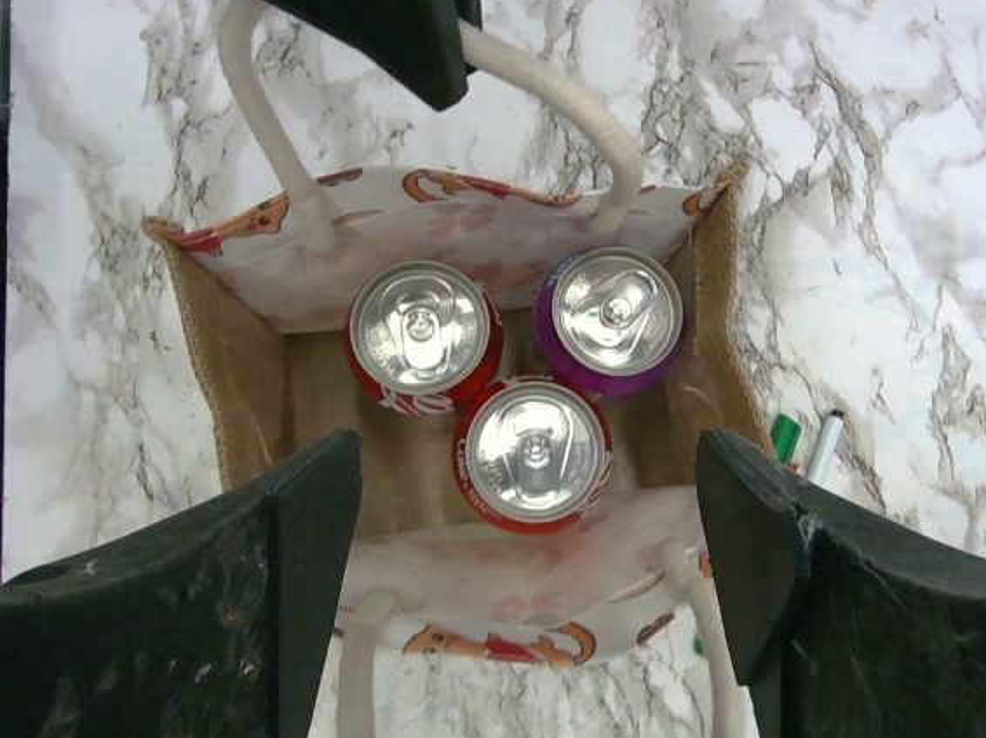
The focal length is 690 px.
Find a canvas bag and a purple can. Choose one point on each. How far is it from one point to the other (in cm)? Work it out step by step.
Canvas bag: at (439, 582), depth ~ 28.3 cm
Purple can: at (610, 303), depth ~ 28.0 cm
Difference across the image ~ 13.5 cm
Depth difference = 28.3 - 28.0 = 0.3 cm
Distance = sqrt(difference across the image**2 + depth difference**2) = sqrt(13.5**2 + 0.3**2) = 13.5 cm
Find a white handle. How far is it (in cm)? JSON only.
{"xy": [485, 51], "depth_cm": 18.6}
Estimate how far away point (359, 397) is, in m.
0.37
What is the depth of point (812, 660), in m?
0.09
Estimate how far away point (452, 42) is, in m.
0.18
